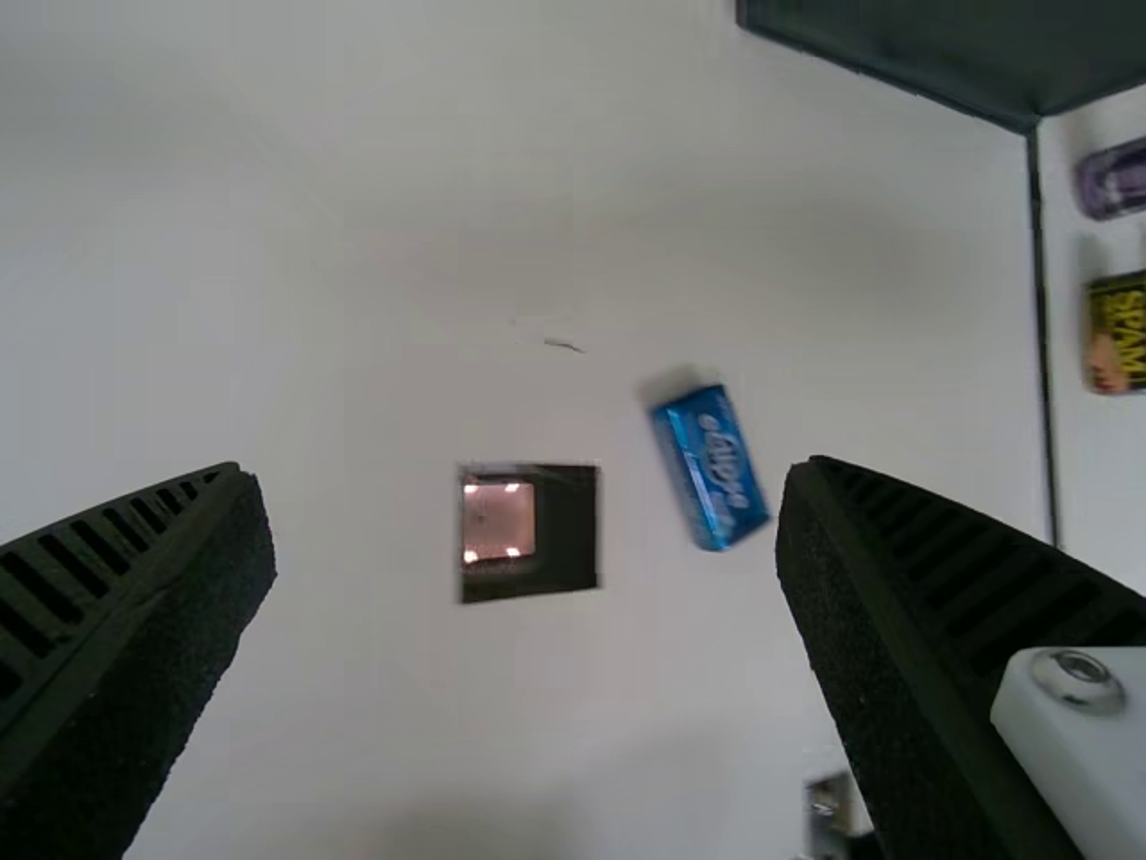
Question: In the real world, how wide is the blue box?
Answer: 3.8 cm

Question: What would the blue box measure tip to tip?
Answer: 7.5 cm

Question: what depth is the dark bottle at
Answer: 50.9 cm

